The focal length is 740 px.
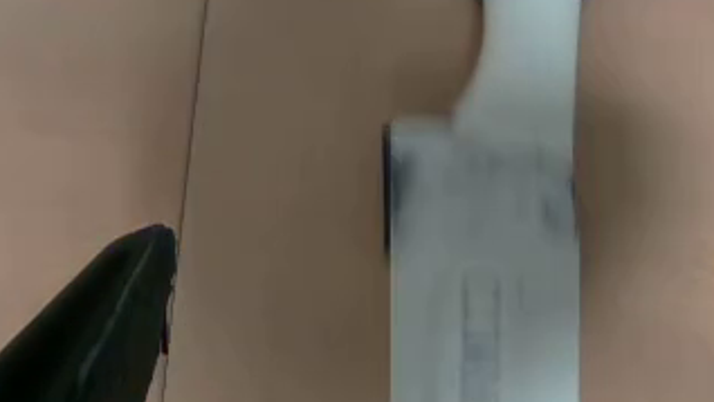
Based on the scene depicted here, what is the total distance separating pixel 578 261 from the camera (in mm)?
184

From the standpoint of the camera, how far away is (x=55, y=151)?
0.679ft

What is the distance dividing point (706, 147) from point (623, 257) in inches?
1.58

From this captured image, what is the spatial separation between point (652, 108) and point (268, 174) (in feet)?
0.355

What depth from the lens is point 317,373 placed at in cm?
19.0

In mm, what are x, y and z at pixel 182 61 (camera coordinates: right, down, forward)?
(-48, -38, 211)

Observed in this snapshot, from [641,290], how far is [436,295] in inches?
2.24

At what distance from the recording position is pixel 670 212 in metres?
0.196

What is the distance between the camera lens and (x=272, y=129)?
0.675 ft

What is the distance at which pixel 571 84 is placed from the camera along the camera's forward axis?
0.191 m

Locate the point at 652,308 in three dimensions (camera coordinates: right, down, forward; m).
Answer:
(0.079, 0.029, 0.190)

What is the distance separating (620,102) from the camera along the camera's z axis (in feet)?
0.668

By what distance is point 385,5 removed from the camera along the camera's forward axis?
0.693 ft

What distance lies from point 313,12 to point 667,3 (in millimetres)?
101

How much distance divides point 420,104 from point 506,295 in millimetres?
59

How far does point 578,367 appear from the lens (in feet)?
0.578

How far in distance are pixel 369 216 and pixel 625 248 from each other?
7.0cm

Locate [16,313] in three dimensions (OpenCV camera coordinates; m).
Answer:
(-0.090, 0.030, 0.197)
